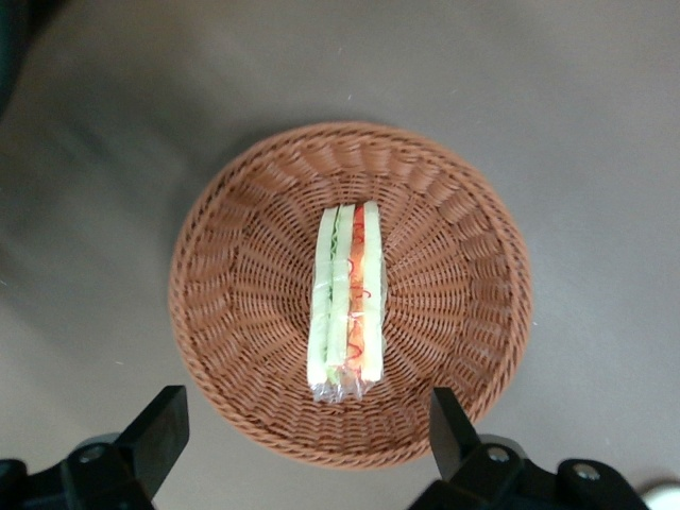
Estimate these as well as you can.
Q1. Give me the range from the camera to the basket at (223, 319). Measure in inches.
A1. 14.8 inches.

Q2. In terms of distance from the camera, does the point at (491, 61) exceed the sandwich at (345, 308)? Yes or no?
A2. Yes.

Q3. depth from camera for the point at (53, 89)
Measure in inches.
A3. 14.1 inches.

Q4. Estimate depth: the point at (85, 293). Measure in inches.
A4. 15.6 inches.

